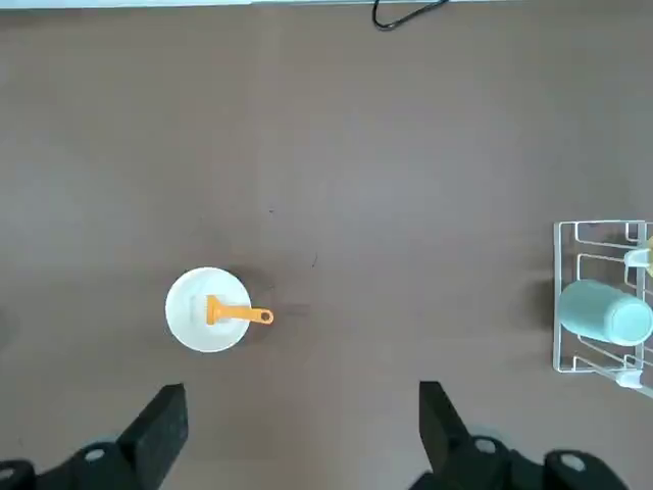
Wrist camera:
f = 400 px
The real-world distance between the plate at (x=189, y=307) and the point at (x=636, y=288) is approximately 67.1 cm.
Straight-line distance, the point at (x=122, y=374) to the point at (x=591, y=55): 84.9 cm.
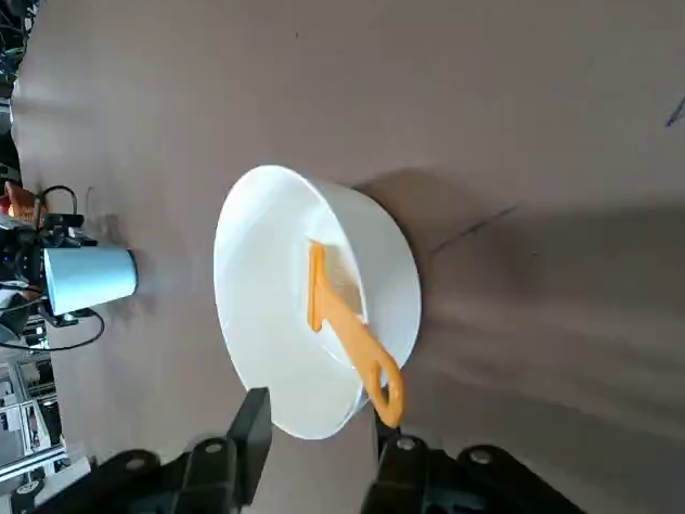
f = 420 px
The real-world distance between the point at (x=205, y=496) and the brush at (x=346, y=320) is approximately 8.0 cm.
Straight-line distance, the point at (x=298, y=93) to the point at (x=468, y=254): 13.1 cm.
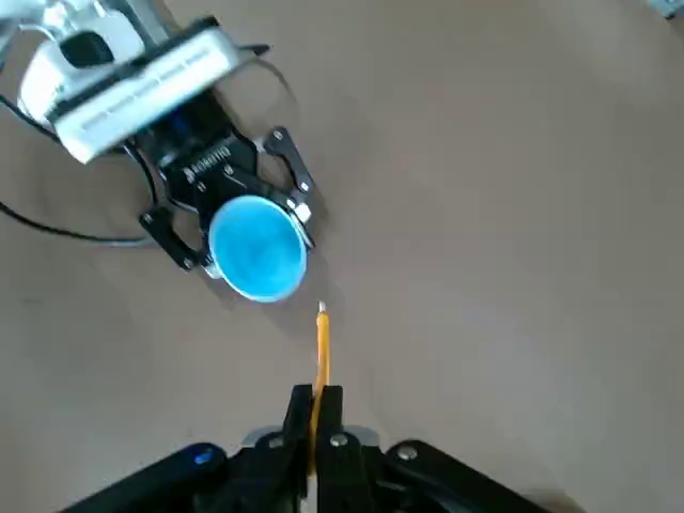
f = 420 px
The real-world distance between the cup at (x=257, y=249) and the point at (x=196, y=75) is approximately 14.8 cm.
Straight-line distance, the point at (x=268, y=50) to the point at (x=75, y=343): 34.5 cm.
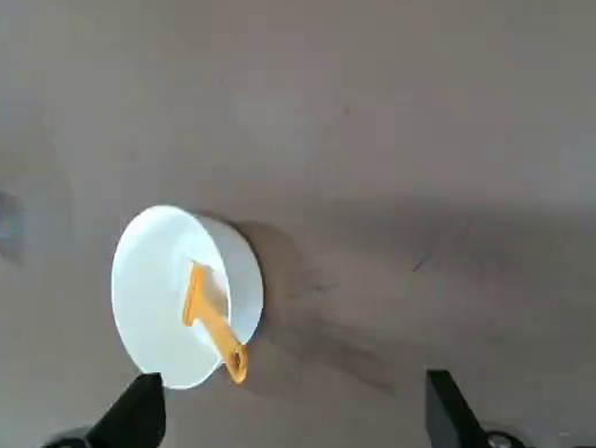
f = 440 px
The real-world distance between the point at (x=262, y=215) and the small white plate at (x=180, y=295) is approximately 9.4 cm.
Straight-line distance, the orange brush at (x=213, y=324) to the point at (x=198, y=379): 4.4 cm.
